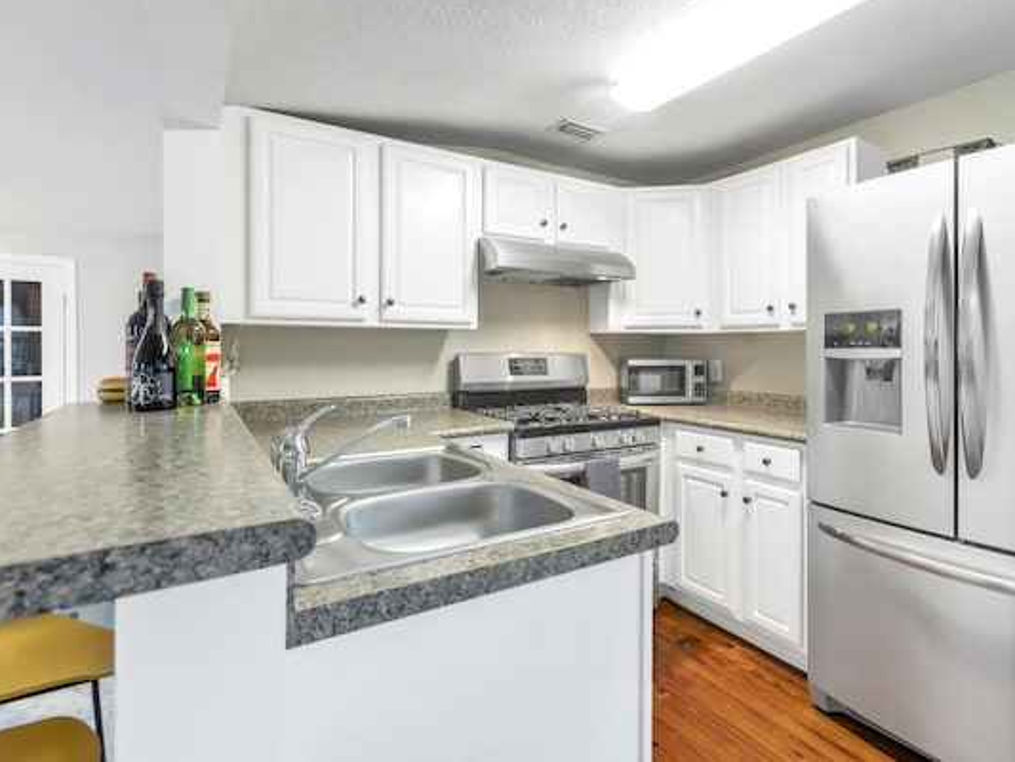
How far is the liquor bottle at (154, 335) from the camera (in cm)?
141.8
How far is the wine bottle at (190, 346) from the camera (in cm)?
152.5
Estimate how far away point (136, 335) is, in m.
1.44
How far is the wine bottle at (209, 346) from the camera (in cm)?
159.9
